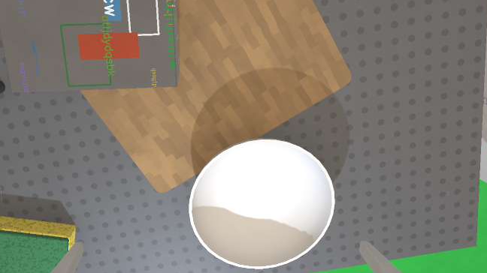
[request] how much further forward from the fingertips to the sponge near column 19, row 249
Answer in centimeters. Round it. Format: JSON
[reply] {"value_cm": 23}
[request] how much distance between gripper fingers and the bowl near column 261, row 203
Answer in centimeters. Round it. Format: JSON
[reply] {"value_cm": 31}
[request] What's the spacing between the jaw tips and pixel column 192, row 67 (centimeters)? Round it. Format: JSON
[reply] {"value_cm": 27}
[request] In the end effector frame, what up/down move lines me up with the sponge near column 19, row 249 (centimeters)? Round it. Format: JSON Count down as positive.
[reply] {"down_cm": 18}
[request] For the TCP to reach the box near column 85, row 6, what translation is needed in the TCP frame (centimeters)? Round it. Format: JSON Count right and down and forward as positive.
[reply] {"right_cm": -10, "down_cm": -8, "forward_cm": 19}
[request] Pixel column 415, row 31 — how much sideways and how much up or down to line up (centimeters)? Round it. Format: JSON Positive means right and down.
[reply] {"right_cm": 22, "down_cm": -6}
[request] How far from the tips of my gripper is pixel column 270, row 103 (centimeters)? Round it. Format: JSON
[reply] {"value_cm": 28}
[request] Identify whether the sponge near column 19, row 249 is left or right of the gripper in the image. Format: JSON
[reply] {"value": "left"}
